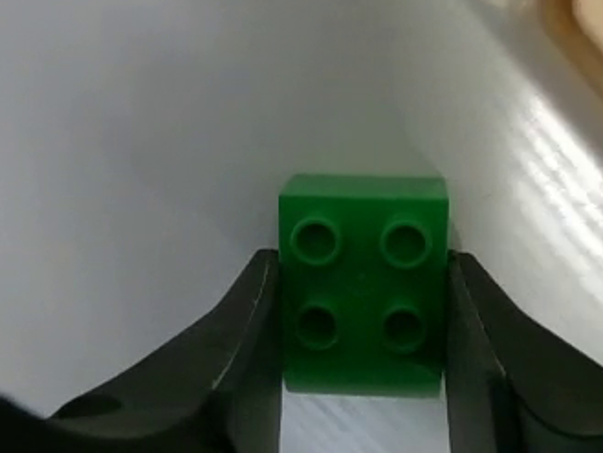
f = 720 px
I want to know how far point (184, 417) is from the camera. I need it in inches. about 2.8 inches
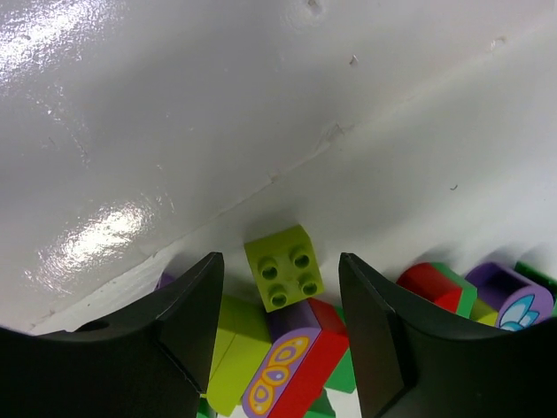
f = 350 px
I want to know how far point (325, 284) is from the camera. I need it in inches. about 7.7 inches
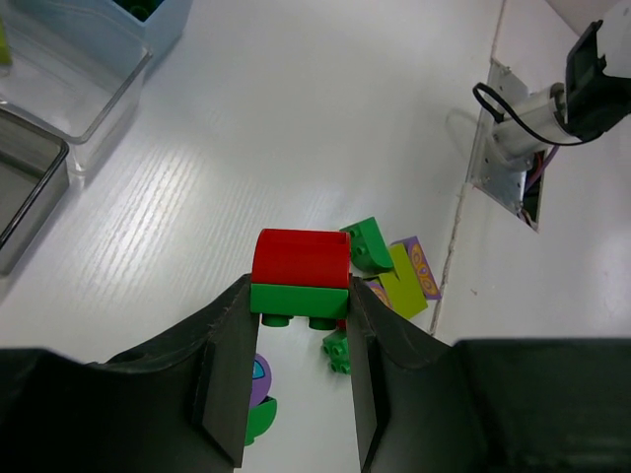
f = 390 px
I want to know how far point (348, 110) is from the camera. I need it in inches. about 15.2 inches
